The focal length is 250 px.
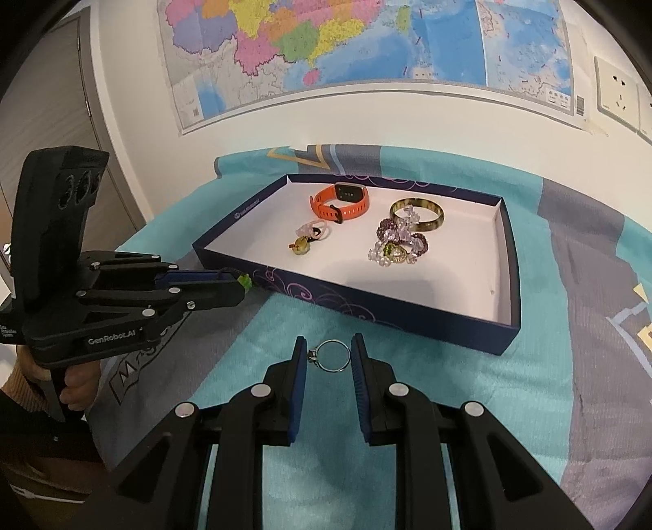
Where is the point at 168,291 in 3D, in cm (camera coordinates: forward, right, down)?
(12.4, -9.2, 0.5)

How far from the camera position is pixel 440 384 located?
13.3cm

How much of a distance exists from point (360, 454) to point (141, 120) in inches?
47.06

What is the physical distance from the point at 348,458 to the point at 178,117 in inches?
34.30

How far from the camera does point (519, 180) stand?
0.819 ft

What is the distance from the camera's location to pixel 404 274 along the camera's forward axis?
20.4cm

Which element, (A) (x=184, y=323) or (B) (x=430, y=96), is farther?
(B) (x=430, y=96)

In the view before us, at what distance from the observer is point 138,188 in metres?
1.022

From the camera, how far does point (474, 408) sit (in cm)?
6.4

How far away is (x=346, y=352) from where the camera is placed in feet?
0.534

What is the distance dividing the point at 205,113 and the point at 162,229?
0.358 meters

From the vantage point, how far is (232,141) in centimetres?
51.1

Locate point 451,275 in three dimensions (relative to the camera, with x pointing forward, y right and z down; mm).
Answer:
(194, 105, -5)

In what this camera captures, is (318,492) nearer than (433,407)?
No

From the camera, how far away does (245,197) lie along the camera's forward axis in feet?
1.287

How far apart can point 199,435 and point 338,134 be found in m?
0.447

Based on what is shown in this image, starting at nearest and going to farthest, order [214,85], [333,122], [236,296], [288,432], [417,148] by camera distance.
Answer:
1. [288,432]
2. [236,296]
3. [417,148]
4. [333,122]
5. [214,85]
